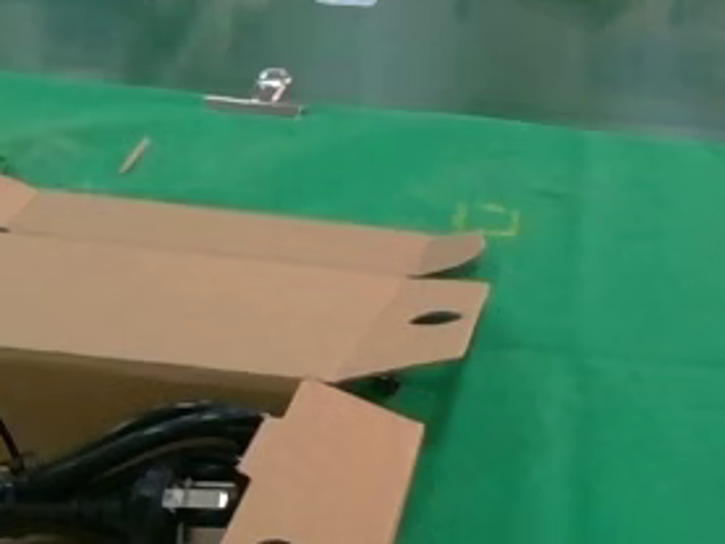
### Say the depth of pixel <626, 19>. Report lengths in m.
3.247 meters

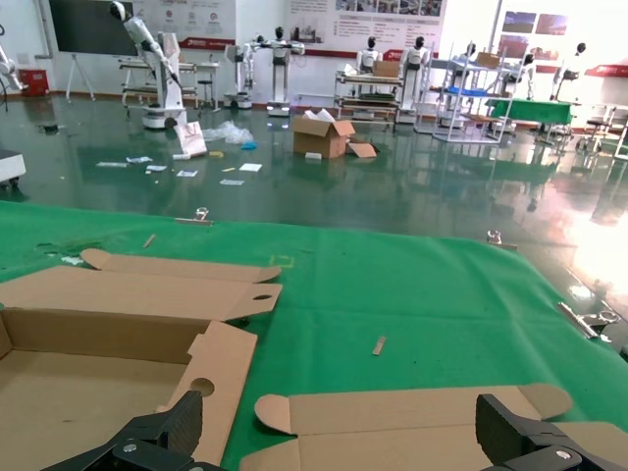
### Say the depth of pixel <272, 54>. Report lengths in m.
5.803 meters

